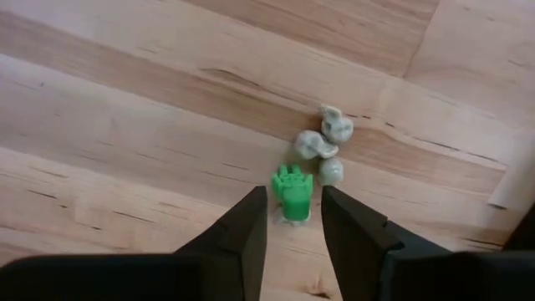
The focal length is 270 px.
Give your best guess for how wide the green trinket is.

A gripper closing on the green trinket needs an opening of about 0.7 inches.

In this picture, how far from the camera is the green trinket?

Judging by eye, the green trinket is 4.5 inches from the camera.

